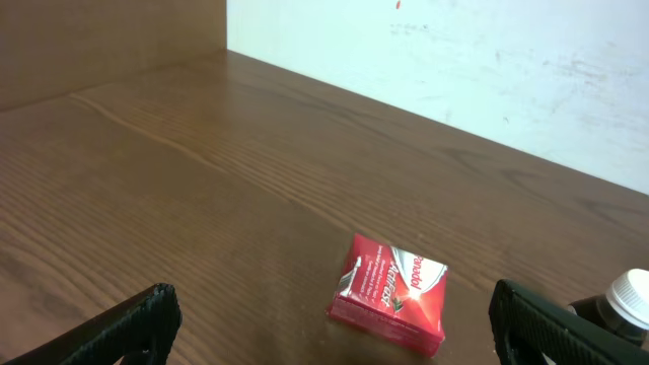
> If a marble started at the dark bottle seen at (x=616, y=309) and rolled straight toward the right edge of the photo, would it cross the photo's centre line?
no
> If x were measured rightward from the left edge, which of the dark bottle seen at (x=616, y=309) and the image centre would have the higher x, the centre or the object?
the object
